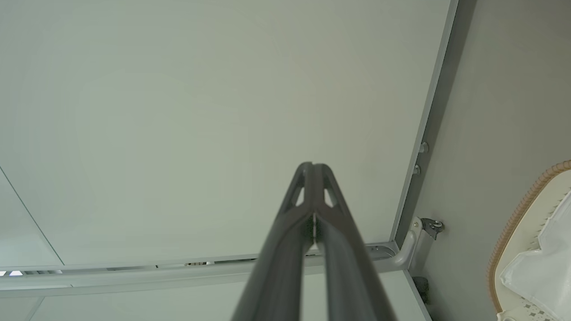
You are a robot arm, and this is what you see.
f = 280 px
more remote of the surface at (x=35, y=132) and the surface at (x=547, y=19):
the surface at (x=35, y=132)
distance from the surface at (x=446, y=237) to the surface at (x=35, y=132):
112 cm
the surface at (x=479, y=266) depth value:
64 cm
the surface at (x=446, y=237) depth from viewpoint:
77 cm
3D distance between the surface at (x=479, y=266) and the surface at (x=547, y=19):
55 cm
